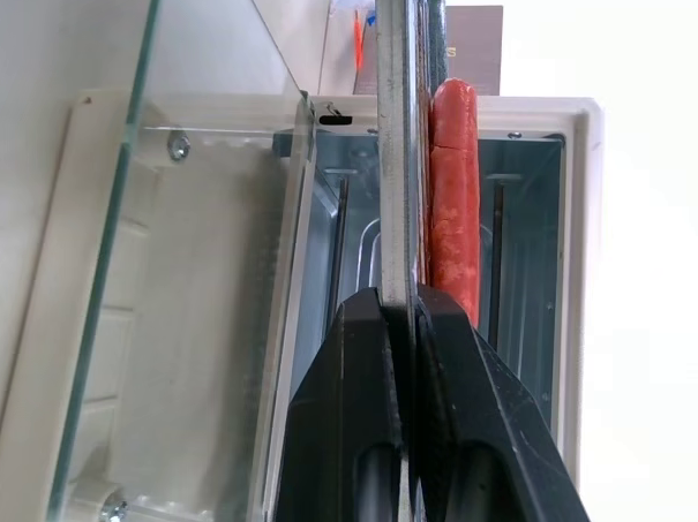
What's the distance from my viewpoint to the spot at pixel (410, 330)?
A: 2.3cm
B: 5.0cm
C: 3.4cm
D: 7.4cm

D

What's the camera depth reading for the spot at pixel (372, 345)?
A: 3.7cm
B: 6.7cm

B

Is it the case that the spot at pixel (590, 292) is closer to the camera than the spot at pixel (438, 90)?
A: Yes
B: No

B

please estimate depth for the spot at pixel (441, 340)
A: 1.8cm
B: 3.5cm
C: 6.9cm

C

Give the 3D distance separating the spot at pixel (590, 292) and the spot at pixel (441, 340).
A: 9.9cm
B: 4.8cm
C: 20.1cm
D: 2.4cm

C

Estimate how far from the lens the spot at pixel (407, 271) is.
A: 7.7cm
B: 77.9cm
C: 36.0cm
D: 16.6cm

A

